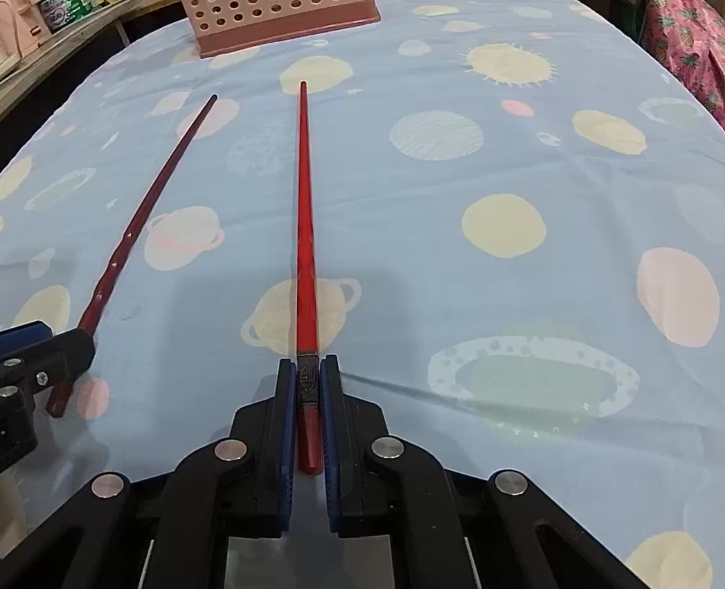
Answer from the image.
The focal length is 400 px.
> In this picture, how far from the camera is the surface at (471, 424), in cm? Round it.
That's 12 centimeters.
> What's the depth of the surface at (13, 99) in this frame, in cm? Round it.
Looks like 31 centimeters.
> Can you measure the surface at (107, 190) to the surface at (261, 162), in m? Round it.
That's roughly 0.11 meters.
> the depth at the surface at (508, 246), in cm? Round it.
Roughly 15 centimeters from the viewpoint.
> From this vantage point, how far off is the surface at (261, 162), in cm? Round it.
Depth: 20 centimeters.
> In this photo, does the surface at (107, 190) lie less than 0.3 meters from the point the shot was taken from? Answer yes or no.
yes
